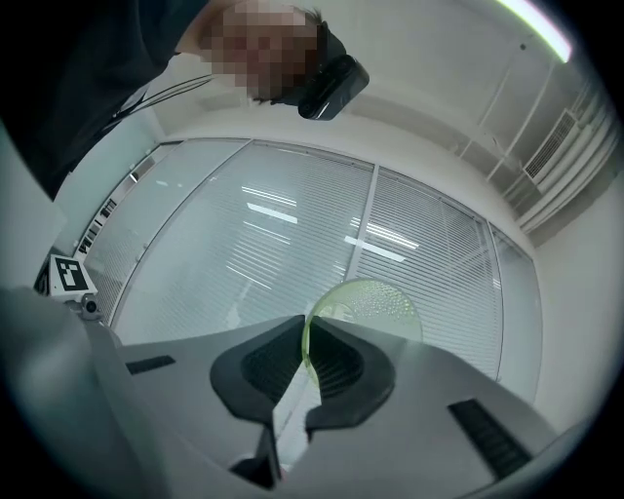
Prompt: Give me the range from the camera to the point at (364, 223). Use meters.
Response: around 0.715 meters

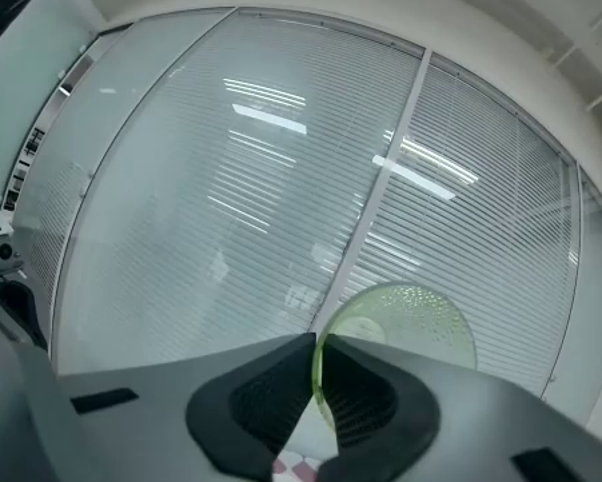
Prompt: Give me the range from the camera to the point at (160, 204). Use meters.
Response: around 0.646 meters

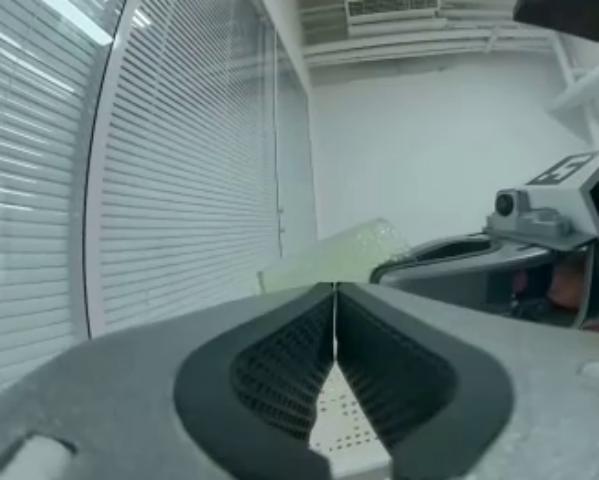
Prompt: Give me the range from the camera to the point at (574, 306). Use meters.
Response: around 0.131 meters

